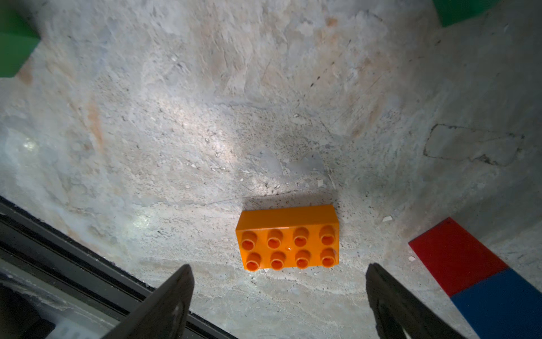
1. What is the length of the orange brick at its widest or tallest, whichever is longer?
about 6.2 cm
2. how far away is the orange brick from the camera in this shot
about 12.0 cm
